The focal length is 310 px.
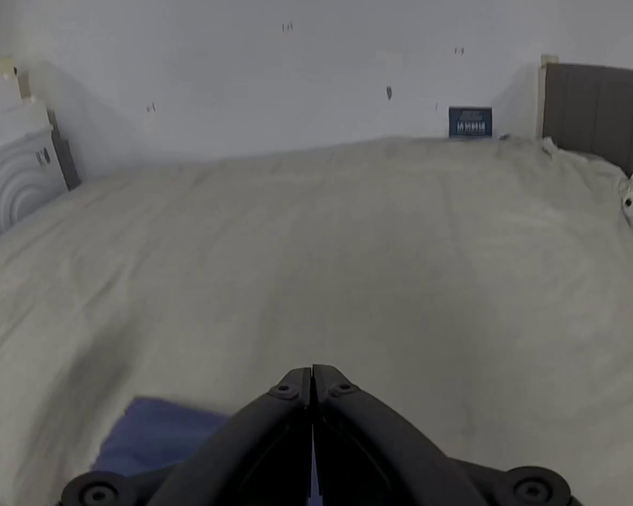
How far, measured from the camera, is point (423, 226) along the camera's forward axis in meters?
0.463

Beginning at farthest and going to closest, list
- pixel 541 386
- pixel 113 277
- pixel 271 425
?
pixel 113 277, pixel 541 386, pixel 271 425

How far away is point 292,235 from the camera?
48.9 cm

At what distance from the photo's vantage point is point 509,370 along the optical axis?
236 millimetres

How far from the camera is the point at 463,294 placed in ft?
1.077

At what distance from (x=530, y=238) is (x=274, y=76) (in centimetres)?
99.2

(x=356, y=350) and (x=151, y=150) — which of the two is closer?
(x=356, y=350)

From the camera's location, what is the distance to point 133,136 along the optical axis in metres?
1.166

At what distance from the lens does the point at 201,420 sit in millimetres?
217

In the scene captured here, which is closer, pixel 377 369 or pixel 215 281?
pixel 377 369

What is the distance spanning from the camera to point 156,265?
1.494 feet

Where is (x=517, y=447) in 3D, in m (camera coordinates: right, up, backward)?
(0.156, -0.154, -0.175)

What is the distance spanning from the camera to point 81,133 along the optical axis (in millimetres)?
1177

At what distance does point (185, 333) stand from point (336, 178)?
486 mm

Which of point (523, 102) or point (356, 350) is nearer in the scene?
point (356, 350)

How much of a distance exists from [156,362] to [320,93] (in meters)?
1.017

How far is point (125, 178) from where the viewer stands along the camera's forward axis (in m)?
1.041

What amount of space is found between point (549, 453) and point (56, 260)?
0.836 meters

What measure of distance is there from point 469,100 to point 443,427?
1.120 meters

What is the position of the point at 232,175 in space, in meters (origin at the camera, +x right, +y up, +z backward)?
(-0.239, 0.218, -0.830)

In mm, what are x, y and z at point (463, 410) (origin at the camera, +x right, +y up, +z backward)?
(122, -133, -216)

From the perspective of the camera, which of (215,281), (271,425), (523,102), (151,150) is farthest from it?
(151,150)

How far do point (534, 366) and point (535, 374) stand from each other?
0.40 inches
